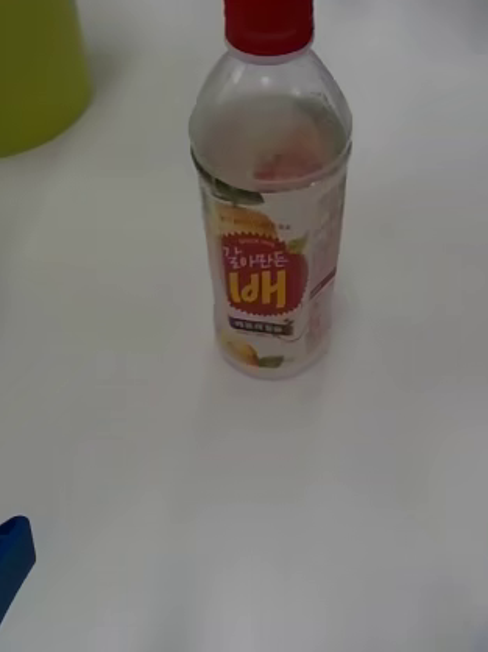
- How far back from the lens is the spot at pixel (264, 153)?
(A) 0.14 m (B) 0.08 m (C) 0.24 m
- C
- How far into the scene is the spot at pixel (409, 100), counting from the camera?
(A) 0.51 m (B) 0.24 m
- A
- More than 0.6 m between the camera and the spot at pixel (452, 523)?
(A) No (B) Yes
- A
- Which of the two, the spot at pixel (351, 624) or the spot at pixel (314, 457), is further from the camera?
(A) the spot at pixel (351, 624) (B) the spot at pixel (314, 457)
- B
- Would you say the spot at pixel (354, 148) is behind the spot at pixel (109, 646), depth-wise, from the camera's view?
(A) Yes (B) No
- A
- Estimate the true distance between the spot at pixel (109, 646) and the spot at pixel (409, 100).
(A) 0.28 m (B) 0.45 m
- B
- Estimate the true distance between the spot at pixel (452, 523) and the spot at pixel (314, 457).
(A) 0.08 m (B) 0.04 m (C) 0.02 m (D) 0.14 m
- A
